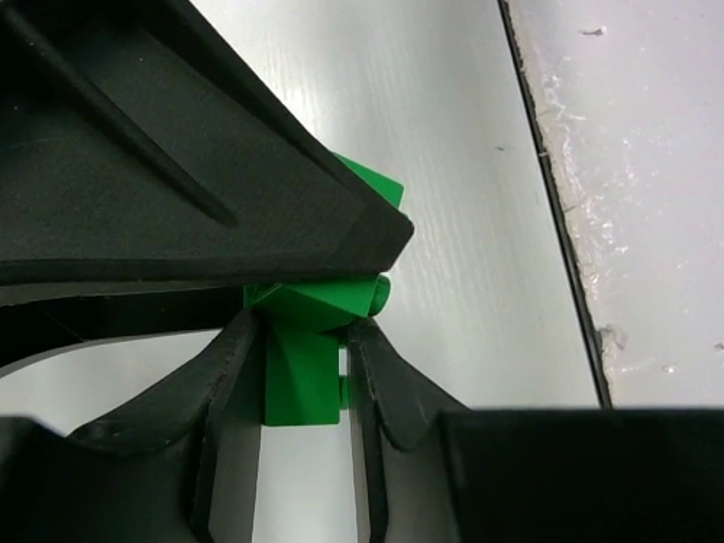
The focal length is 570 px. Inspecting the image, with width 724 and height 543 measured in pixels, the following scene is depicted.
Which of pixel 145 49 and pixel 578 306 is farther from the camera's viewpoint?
pixel 578 306

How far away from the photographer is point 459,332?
11.60 inches

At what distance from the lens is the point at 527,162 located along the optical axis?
1.013 ft

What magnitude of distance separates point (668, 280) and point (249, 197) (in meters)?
0.258

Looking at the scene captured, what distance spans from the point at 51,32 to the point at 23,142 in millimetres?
20

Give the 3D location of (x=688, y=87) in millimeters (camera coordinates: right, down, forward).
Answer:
(175, -99, 308)

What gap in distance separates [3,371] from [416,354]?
7.50 inches

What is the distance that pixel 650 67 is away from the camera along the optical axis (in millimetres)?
311

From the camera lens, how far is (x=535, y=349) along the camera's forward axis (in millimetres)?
292

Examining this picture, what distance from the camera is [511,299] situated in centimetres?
29.7

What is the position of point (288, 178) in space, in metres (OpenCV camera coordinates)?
(-0.014, -0.018, 0.106)

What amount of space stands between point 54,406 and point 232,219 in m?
0.253

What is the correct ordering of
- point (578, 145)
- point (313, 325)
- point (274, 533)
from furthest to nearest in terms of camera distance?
point (578, 145)
point (274, 533)
point (313, 325)

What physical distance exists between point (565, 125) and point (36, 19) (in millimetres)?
275

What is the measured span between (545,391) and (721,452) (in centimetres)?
26.9

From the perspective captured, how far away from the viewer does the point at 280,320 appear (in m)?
0.138

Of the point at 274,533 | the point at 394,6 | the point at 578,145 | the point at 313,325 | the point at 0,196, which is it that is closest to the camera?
the point at 0,196

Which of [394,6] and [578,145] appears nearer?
[578,145]

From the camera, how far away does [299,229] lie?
0.345ft

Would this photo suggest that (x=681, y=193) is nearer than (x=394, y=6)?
Yes

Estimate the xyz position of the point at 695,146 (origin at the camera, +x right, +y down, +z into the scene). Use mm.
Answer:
(175, -65, 303)

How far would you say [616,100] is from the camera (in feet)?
1.013

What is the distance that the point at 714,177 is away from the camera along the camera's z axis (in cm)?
30.0
